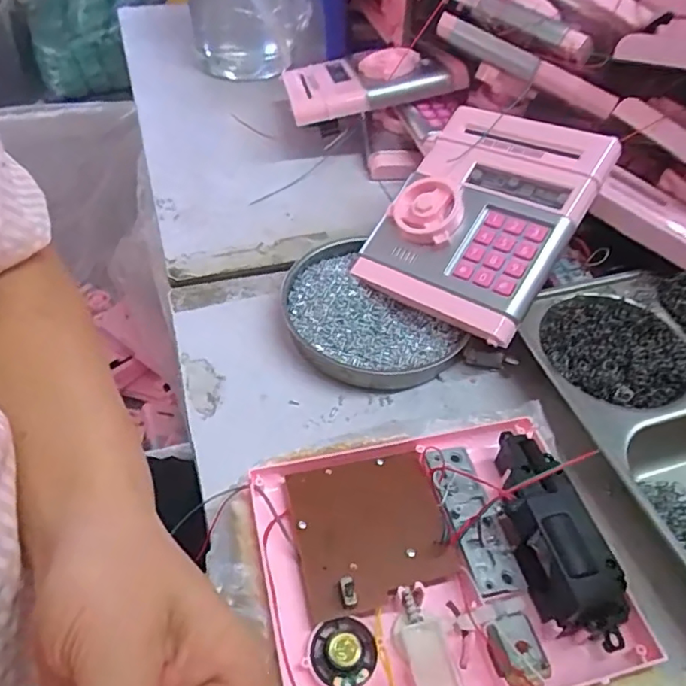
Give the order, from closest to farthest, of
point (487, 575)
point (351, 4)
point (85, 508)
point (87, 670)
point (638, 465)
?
point (87, 670) < point (85, 508) < point (487, 575) < point (638, 465) < point (351, 4)

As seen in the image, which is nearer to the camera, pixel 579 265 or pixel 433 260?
pixel 433 260

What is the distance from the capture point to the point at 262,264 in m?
0.462

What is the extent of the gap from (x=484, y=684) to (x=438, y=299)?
0.226 meters

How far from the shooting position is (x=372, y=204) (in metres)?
0.519

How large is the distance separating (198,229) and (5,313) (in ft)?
0.712

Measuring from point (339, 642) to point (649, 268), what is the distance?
1.113 ft

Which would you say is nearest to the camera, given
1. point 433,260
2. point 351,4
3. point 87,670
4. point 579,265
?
point 87,670

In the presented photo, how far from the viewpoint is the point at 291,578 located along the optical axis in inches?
10.87

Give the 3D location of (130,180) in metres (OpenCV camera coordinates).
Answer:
(-0.440, -0.337, 1.200)

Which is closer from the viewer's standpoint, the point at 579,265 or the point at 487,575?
the point at 487,575

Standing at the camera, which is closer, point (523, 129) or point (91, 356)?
point (91, 356)

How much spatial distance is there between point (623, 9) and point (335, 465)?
0.452m

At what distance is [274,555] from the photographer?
0.929ft

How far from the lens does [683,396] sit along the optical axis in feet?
1.157

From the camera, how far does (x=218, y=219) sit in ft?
1.631

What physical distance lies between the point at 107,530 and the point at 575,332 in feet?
1.030

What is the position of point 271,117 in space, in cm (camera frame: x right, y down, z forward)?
(-7.5, -23.8, 61.2)

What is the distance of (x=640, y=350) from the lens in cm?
37.7

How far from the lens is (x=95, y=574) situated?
18.2cm

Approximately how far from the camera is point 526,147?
417mm

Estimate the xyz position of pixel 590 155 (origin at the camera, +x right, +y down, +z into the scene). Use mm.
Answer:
(169, -128, 394)

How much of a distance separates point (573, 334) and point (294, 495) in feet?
0.723
